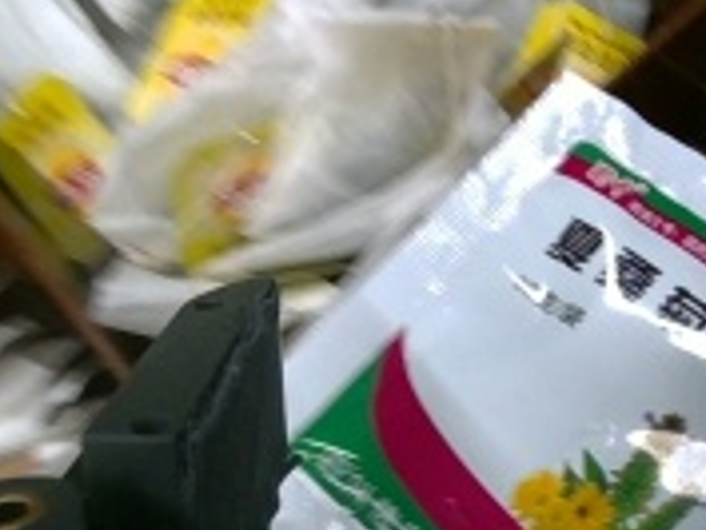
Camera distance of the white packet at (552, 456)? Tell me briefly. The range from the camera to the white packet at (552, 456) is 10.9 centimetres.
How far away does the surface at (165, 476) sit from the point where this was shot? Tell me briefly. Measured from the camera, the surface at (165, 476) is 6.4 centimetres away.
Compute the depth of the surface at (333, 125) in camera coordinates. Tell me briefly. The estimated depth of the surface at (333, 125) from the camera is 15.2 centimetres.
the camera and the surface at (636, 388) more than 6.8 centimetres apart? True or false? true
